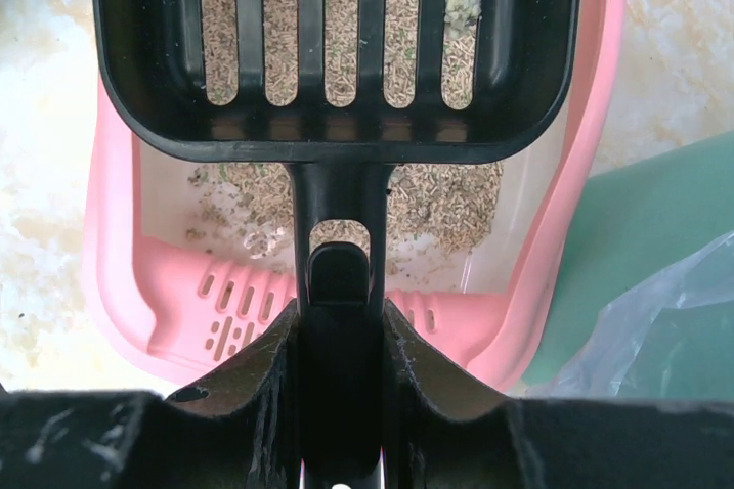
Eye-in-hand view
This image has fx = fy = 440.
1. Would a person facing the camera need to reach to their left to get the litter box at (182, 302)?
[1] yes
[2] no
2
2. If the camera were level and pointing due south, would the litter box at (182, 302) be toward the east or west?
[1] west
[2] east
2
